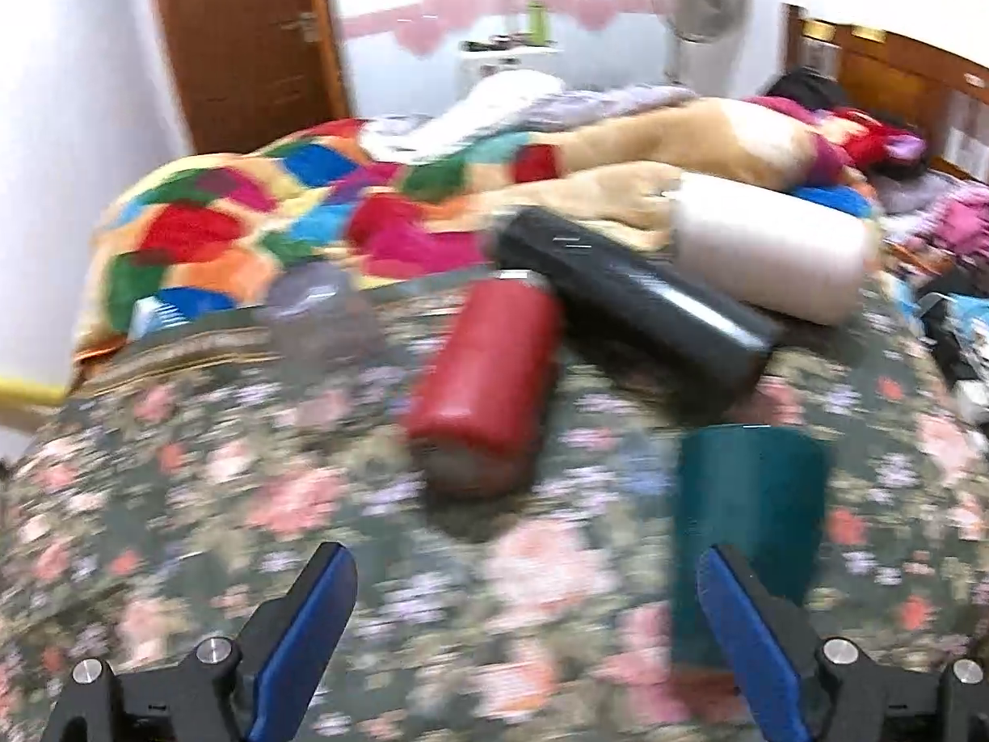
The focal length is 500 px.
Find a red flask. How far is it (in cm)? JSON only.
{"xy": [475, 409], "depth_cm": 20.7}
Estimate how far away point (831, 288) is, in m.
0.266
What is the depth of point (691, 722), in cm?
16.3
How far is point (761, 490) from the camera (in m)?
0.147
